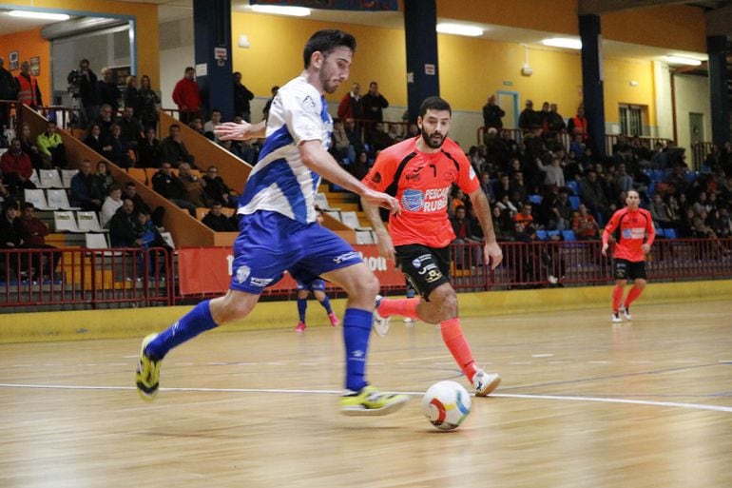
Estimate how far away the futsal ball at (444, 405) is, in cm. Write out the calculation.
Endpoints: (446, 380), (446, 430)
Physical span ~ 26.0 cm
Span in pixels = 430 - 380 = 50 px
Focal length ~ 1190 px
Distance = focal length * physical span / span in pixels = 1190 * 26.0 / 50 = 618.8 cm
